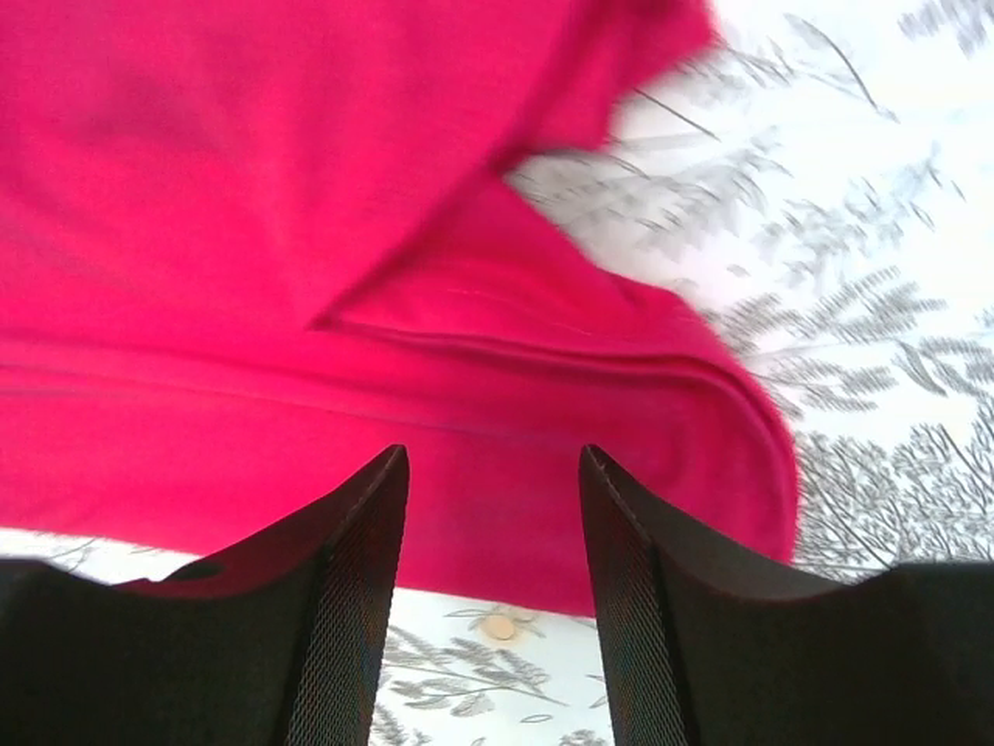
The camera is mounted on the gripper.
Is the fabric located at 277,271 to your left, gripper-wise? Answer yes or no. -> Yes
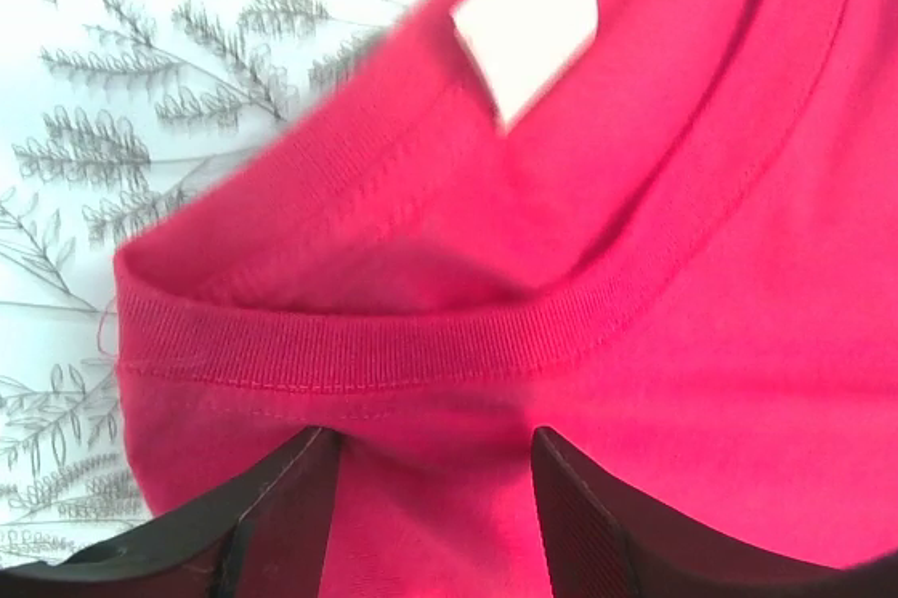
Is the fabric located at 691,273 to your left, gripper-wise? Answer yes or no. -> No
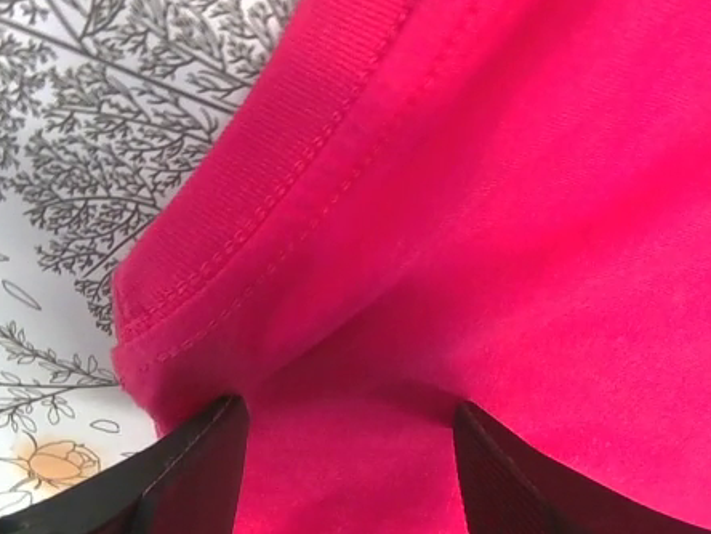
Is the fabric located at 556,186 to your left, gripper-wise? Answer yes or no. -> No
